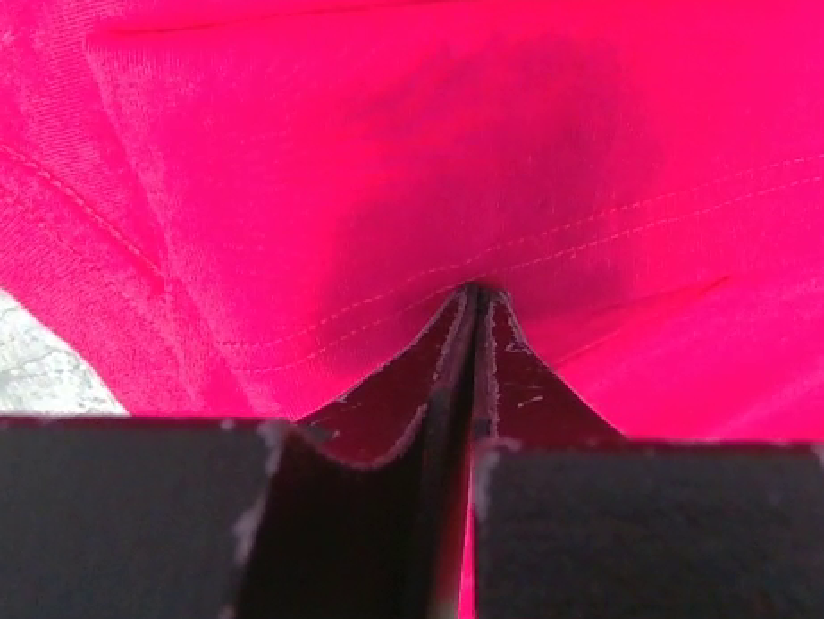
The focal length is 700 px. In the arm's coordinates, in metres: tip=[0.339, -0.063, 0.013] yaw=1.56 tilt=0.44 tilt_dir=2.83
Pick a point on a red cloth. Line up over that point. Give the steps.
Red cloth: at (699, 68)
Going straight down, the gripper lands at: (477, 302)
Gap right in the picture ≈ 0.041 m
Gap up in the picture ≈ 0.050 m
Picture right, in the arm's axes = (cos(yaw), sin(yaw)) = (cos(1.56), sin(1.56)) = (0.011, 1.000)
Picture up, in the arm's axes = (-sin(yaw), cos(yaw)) = (-1.000, 0.011)
Move = gap right × picture right + gap up × picture up = 0.041 × (0.011, 1.000) + 0.050 × (-1.000, 0.011) = (-0.050, 0.042) m
New position = tip + move = (0.339, -0.063) + (-0.050, 0.042) = (0.289, -0.021) m
Length of the move = √((-0.050)² + 0.042²) = 0.065 m
Lined up to begin with (within 0.02 m)? 0.065 ≥ 0.02, so no
